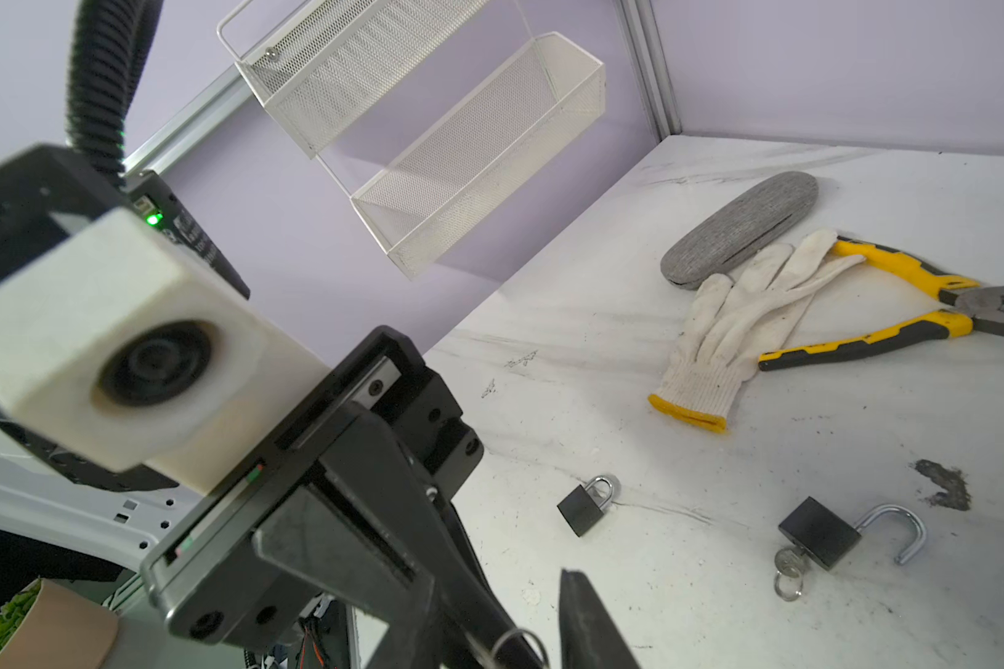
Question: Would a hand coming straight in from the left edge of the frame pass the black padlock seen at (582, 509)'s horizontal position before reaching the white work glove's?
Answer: Yes

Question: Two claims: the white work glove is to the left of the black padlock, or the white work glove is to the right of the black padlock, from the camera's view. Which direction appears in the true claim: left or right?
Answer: Right

